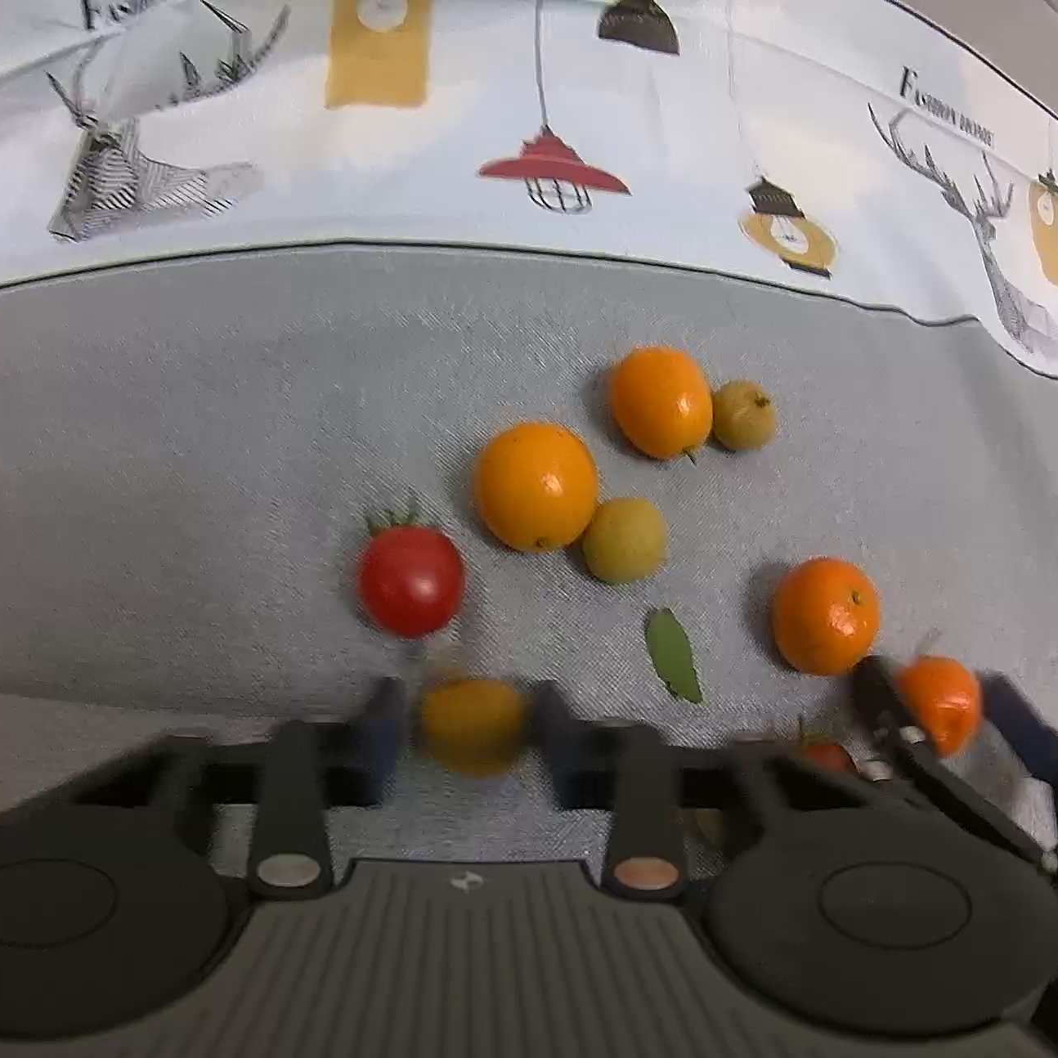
(1) If the arm picks up objects in order from the left of the image to the right, which does it grab first, the small dull yellow-green fruit at (625, 540) or the glossy red cherry tomato at (412, 570)?
A) the small dull yellow-green fruit
B) the glossy red cherry tomato
Solution: B) the glossy red cherry tomato
(2) With only rightward moves allowed in the camera's view, which of the glossy red cherry tomato at (412, 570) or the small dull yellow-green fruit at (625, 540) should be moved to close the gap between them?
A) the small dull yellow-green fruit
B) the glossy red cherry tomato
Solution: B) the glossy red cherry tomato
